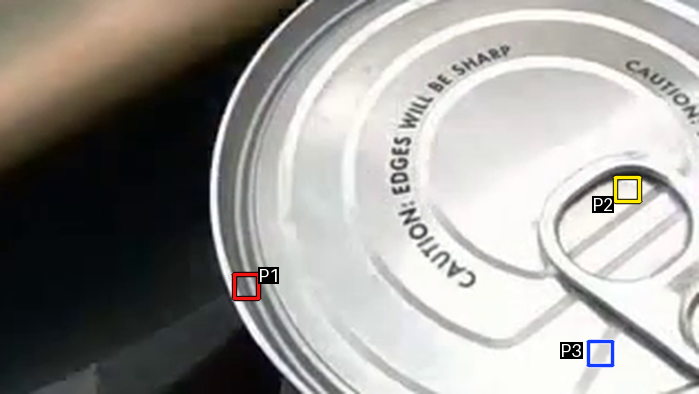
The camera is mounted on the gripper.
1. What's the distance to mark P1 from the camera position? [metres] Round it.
0.09m.
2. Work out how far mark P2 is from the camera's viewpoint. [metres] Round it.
0.08m.
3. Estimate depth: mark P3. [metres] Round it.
0.08m.
